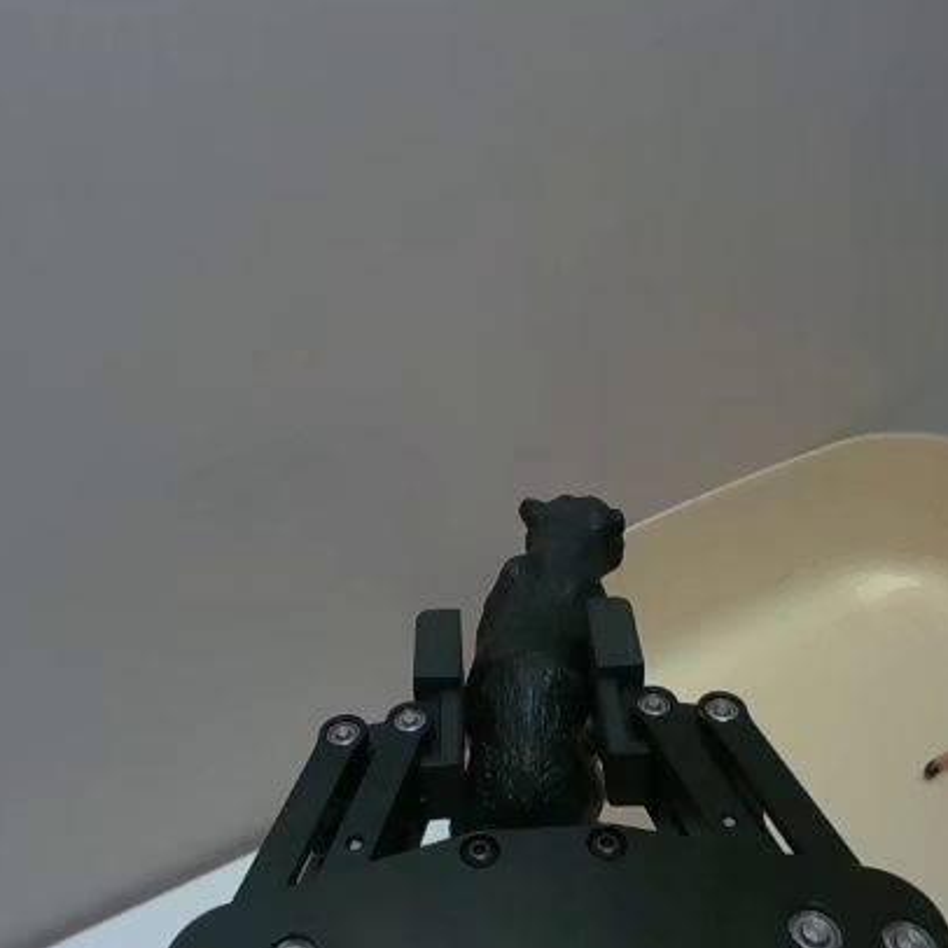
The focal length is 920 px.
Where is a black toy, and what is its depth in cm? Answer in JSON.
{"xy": [545, 659], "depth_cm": 16.3}
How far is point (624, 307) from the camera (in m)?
0.343
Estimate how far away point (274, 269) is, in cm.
27.4
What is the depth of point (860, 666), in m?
0.416
